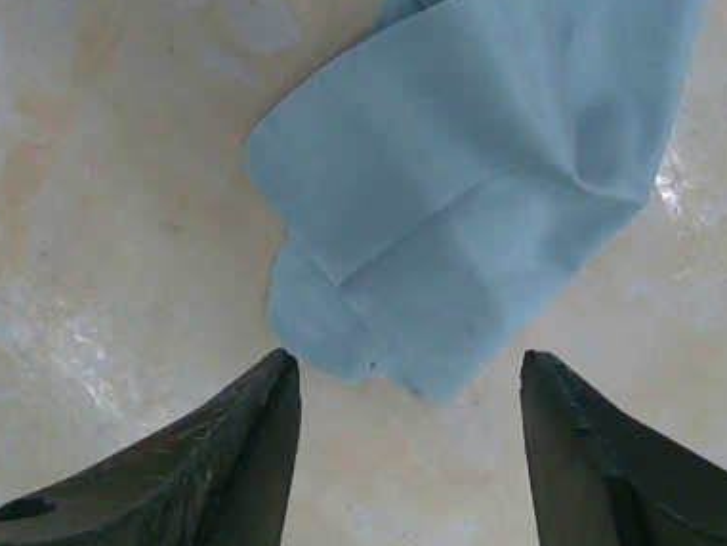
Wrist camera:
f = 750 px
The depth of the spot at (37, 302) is 17.8 cm.
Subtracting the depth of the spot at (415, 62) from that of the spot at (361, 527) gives 4.9 cm.
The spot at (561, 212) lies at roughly 16.4 cm from the camera.
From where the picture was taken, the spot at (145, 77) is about 15.9 cm away.
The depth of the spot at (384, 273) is 16.9 cm.
